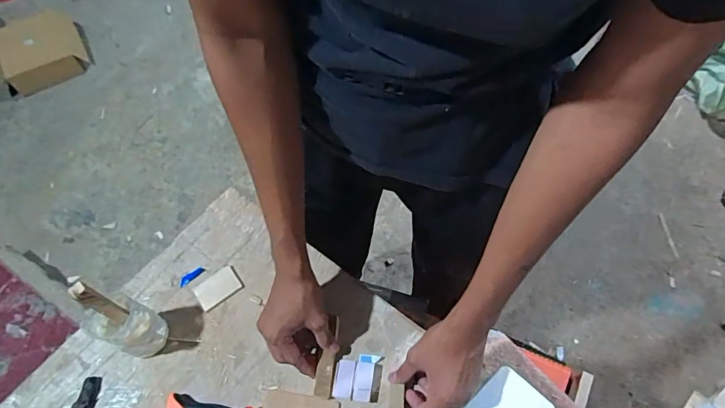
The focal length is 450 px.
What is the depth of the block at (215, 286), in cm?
67.0
